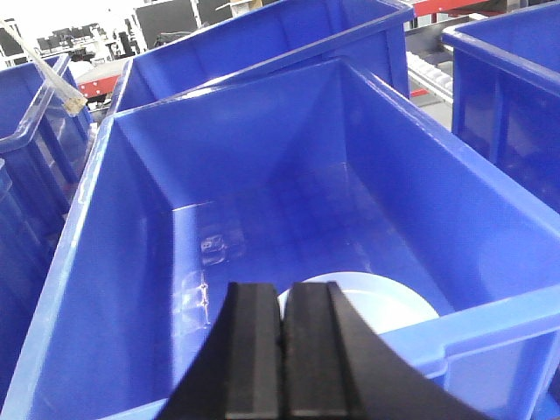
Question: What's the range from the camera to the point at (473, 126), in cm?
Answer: 63.1 centimeters or so.

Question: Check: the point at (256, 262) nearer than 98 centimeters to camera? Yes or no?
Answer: yes

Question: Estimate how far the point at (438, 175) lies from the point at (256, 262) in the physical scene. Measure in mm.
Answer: roughly 252 millimeters

